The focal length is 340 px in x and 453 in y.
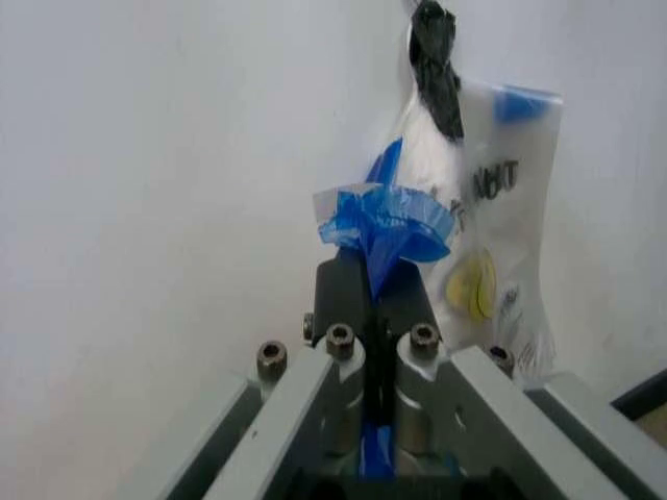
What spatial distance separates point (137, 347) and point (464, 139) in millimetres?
456

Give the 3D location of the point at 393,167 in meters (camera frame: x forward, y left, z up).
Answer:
(0.401, -0.072, 0.077)

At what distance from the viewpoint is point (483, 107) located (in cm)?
46.8

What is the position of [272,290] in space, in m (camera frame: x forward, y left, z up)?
(0.427, 0.075, -0.034)

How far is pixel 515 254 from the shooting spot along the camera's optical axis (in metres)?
0.521

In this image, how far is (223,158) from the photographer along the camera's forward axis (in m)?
0.390

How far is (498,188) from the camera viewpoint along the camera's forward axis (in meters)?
0.488

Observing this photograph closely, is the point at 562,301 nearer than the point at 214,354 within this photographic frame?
No

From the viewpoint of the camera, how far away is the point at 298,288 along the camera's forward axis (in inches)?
17.16

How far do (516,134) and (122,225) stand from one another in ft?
1.695

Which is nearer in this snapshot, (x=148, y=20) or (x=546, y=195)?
(x=148, y=20)

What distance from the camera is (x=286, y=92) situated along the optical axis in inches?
15.65

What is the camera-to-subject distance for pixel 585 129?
0.543 meters

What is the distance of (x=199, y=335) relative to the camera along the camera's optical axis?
0.412 meters

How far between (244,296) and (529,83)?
18.45 inches

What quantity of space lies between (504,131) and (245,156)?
359 mm

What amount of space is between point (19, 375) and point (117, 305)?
11.3 cm

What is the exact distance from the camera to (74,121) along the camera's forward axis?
13.62 inches

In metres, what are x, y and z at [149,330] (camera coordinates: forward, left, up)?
(0.396, 0.215, -0.068)

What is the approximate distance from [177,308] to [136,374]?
0.076 m

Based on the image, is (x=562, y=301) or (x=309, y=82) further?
(x=562, y=301)
